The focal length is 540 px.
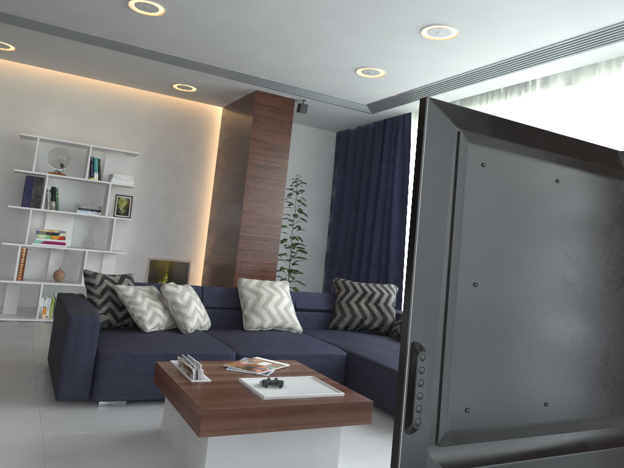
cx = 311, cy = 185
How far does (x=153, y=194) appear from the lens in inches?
243

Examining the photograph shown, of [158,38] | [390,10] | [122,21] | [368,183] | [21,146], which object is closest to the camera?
[390,10]

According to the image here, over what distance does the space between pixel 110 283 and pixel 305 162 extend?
365cm

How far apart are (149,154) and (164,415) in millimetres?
3909

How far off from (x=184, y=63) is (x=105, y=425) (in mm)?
3212

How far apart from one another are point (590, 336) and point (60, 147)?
5466 mm

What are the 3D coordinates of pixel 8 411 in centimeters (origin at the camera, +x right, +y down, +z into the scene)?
(-157, 117, 279)

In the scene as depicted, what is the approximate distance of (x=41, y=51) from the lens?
5.03 meters

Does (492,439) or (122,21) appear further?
(122,21)

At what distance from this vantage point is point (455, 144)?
3.13 ft

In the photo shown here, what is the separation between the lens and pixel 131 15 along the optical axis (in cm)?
396

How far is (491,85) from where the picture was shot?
4707mm

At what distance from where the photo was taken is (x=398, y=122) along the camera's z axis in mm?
6065

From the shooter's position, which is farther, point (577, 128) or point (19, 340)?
point (19, 340)

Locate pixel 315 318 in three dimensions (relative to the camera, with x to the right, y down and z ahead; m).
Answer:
(0.03, 1.14, 4.65)

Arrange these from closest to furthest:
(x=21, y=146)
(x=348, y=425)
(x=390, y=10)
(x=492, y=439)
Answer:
(x=492, y=439) < (x=348, y=425) < (x=390, y=10) < (x=21, y=146)

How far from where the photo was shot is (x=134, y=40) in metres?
4.48

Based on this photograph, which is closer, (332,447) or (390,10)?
(332,447)

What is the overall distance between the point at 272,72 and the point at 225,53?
54cm

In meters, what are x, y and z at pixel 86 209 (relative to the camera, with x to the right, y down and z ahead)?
(-2.35, 0.25, 5.59)

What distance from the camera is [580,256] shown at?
1086mm

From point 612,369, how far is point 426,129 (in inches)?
26.0

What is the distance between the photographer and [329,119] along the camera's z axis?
21.5 ft
